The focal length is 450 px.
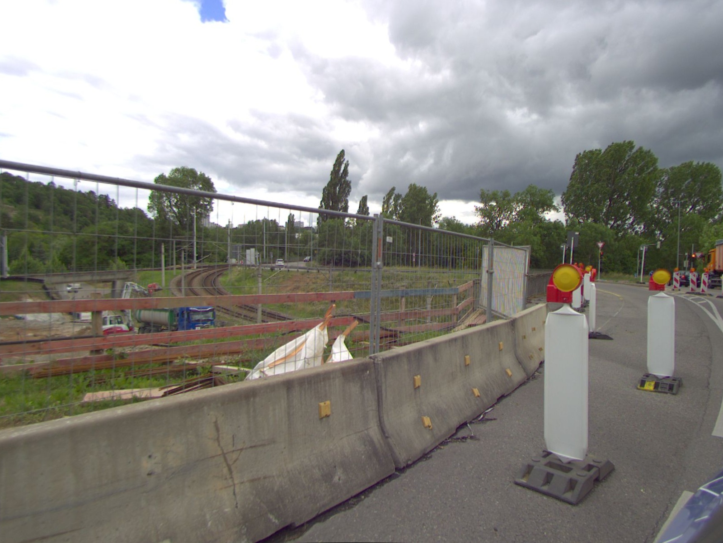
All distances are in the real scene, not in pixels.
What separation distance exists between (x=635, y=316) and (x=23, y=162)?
53.7ft

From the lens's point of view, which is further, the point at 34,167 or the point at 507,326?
the point at 507,326

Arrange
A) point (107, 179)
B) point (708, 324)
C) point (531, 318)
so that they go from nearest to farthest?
point (107, 179), point (531, 318), point (708, 324)

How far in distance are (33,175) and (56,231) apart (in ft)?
0.94

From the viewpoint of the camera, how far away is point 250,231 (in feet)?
10.4

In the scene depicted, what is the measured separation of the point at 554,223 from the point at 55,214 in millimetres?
86356

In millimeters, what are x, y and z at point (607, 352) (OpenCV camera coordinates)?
(4563, 1436, 8419)

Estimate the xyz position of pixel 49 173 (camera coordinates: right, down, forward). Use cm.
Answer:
(-162, -49, 229)

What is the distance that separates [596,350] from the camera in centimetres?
862

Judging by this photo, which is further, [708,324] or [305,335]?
[708,324]

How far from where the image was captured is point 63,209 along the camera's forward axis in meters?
2.29

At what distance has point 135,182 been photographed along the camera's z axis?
8.48 ft

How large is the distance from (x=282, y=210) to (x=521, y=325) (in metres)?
4.63

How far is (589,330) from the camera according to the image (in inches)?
445

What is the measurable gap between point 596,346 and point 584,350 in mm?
779

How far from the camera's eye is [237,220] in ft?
10.0

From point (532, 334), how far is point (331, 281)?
133ft

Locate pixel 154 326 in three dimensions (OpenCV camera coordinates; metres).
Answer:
(-20.32, 5.15, 43.83)

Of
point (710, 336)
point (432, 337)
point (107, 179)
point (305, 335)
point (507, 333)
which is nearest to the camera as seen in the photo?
point (107, 179)

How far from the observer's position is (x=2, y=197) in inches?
85.5

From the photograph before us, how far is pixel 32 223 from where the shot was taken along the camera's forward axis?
224 cm

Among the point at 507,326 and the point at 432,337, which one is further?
the point at 432,337

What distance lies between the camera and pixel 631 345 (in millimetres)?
9092
